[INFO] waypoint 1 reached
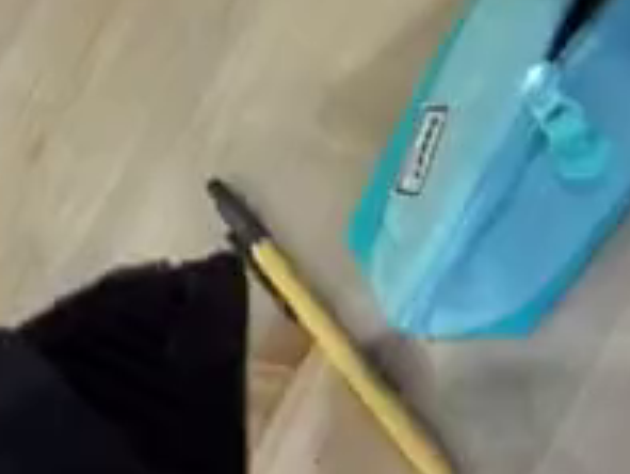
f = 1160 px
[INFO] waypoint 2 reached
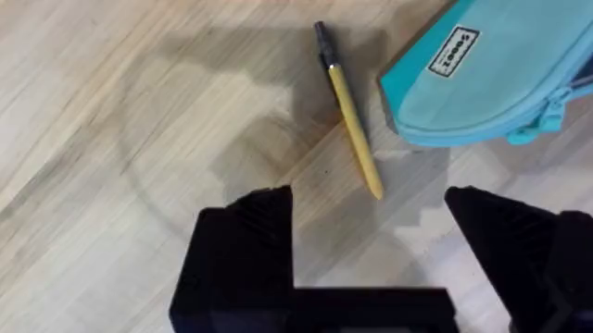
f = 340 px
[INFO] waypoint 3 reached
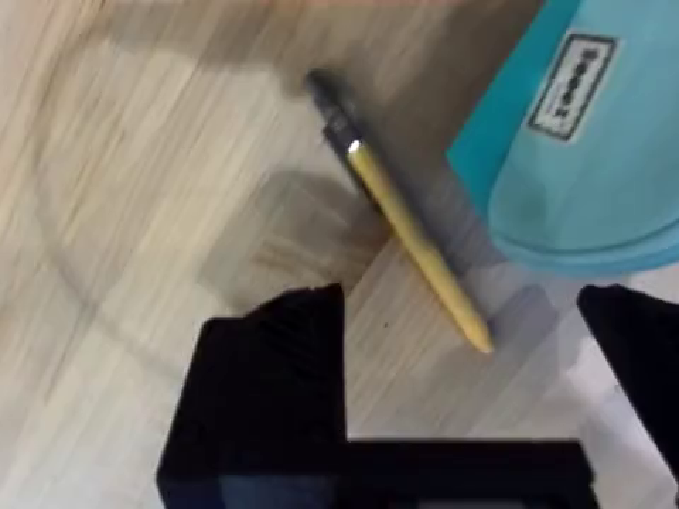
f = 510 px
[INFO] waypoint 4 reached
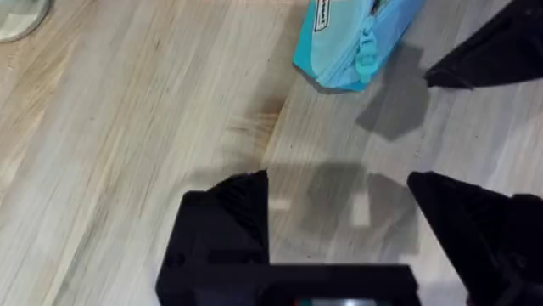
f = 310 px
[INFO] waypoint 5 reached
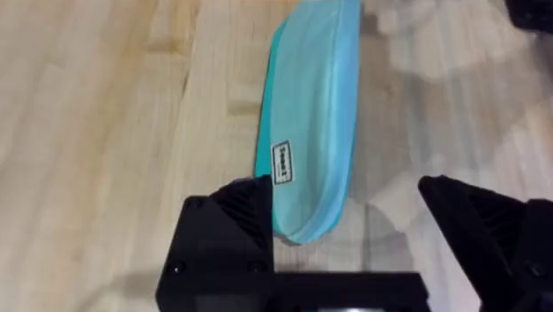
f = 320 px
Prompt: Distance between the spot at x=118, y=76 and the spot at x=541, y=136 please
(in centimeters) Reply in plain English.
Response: I'd say 43.9 centimetres.

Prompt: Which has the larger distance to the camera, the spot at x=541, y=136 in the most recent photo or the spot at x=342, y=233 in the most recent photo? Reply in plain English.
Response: That's the spot at x=541, y=136 in the most recent photo.

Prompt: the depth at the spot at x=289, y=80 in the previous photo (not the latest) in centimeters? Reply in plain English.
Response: 31.4 centimetres or so.

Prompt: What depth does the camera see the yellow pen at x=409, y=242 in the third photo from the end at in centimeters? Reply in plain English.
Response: 22.0 centimetres or so.

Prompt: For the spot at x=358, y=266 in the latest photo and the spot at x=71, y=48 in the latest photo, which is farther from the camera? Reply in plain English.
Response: The spot at x=71, y=48 in the latest photo.

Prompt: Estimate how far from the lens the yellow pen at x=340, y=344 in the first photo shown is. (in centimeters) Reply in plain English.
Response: Close to 43.2 centimetres.

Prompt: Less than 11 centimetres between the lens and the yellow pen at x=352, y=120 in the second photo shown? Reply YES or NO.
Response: NO

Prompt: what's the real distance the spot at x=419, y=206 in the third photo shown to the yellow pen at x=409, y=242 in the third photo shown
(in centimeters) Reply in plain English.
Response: That's roughly 1.7 centimetres.

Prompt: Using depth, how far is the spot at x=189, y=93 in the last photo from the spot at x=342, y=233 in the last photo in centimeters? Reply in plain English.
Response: They're about 19.2 centimetres apart.

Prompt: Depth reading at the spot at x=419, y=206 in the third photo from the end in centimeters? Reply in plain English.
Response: I'd say 22.5 centimetres.

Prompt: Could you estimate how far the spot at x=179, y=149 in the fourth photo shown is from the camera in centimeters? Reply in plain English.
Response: Around 31.2 centimetres.

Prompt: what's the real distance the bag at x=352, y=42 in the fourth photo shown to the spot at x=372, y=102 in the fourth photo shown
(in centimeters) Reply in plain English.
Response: Around 8.9 centimetres.

